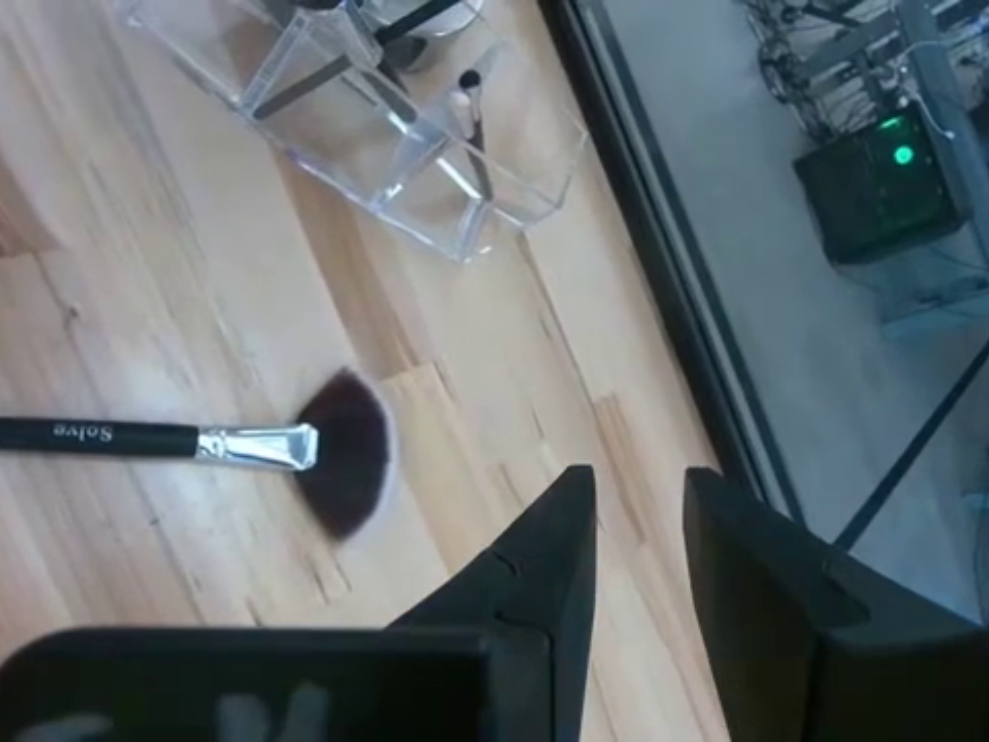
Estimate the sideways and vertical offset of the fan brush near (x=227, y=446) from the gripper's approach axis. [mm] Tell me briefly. Shift 143 mm to the left and 59 mm down.
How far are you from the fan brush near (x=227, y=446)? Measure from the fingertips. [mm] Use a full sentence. The fan brush near (x=227, y=446) sits 202 mm from the gripper's fingertips.
